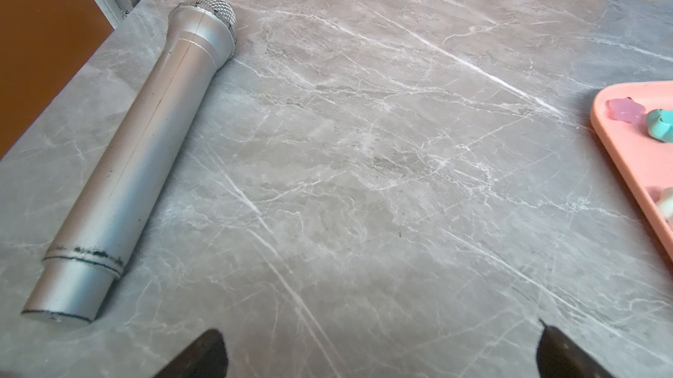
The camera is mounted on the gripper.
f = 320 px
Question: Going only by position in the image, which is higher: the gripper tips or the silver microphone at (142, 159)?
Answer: the silver microphone at (142, 159)

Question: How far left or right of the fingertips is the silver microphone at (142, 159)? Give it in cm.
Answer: 13.4 left

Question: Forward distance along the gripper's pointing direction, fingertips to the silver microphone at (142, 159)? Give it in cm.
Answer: 9.9

